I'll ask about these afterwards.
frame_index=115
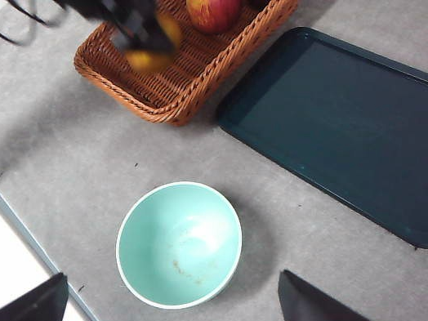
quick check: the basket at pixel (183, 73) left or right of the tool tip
Right.

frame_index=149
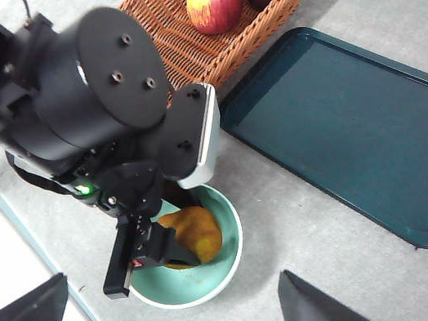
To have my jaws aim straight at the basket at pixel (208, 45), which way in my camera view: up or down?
Up.

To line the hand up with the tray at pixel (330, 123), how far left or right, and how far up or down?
167mm right, then 1mm up.

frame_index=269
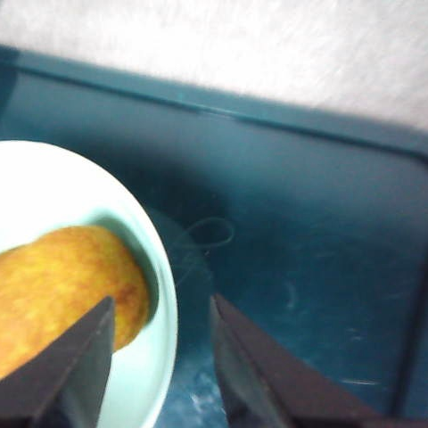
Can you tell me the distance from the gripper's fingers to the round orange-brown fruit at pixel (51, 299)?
40mm.

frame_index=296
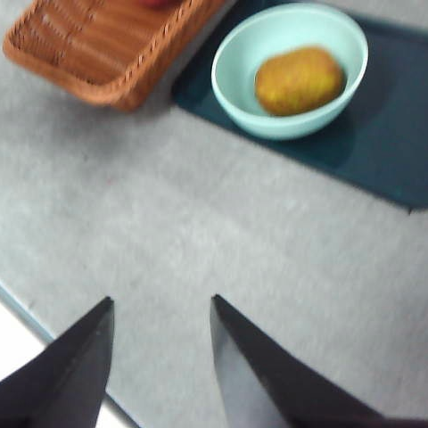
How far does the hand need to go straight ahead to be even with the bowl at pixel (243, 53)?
295mm.

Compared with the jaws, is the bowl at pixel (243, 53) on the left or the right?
Right.

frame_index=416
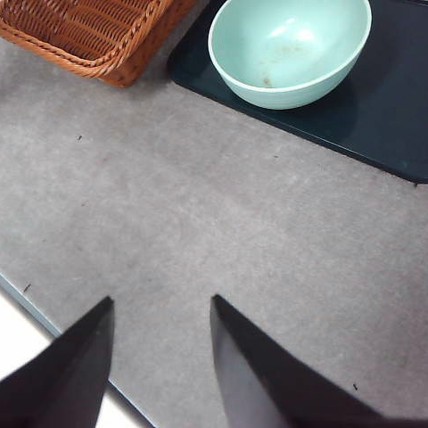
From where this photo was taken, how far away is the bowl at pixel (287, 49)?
368mm.

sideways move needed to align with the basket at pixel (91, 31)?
78mm left.

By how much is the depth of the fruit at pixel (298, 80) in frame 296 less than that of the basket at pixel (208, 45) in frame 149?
154mm.

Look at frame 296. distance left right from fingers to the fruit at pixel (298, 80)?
113mm right.

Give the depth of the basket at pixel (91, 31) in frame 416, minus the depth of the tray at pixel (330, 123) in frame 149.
63mm.

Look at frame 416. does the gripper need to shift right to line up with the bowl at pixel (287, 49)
Yes.

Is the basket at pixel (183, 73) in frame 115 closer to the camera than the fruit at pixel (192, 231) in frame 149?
No.

